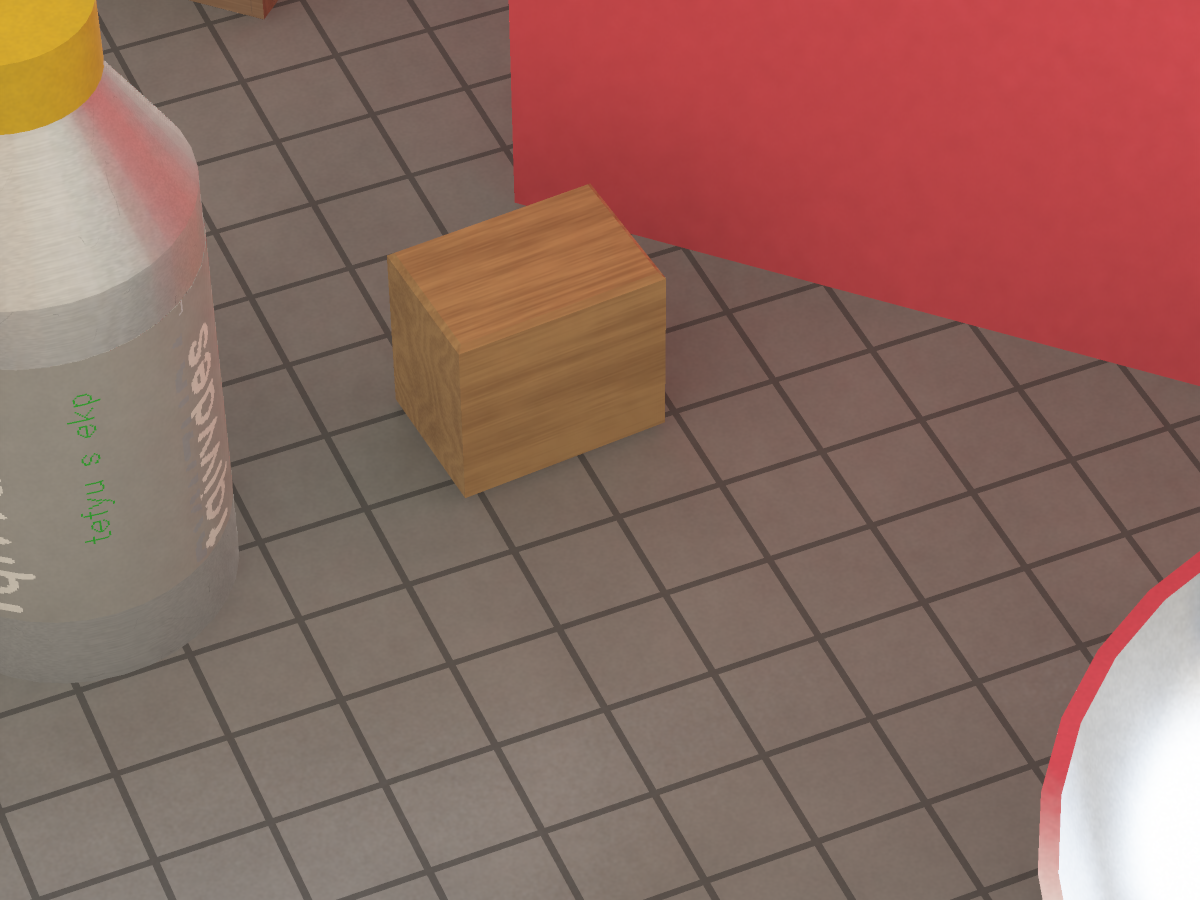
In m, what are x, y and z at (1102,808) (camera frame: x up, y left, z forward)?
(-0.054, -0.075, 0.562)

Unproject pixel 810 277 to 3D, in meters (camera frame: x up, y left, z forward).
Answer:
(0.031, -0.038, 0.686)

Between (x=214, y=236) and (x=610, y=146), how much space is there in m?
0.076

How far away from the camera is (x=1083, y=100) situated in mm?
634

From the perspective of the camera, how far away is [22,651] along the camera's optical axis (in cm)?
61.5

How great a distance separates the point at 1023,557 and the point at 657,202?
101 millimetres

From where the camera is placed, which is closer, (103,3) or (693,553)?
(693,553)

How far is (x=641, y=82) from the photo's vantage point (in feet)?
2.197

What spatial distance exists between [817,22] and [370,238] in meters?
0.101

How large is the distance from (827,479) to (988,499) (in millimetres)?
28

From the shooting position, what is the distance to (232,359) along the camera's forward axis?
674 mm

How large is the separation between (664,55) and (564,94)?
0.080ft

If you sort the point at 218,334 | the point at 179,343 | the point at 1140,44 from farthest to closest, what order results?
the point at 218,334, the point at 1140,44, the point at 179,343

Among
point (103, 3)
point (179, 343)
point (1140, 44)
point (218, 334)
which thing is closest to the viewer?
point (179, 343)

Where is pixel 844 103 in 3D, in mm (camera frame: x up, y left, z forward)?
(60, -43, 655)

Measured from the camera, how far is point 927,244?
670 millimetres

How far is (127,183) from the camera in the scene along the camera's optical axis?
0.564 m

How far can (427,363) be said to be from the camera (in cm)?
64.1

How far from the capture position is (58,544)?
23.47 inches

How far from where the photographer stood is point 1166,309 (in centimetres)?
65.8

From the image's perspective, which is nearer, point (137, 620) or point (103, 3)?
point (137, 620)

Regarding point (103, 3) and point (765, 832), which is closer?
point (765, 832)

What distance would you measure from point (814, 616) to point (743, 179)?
0.296 feet
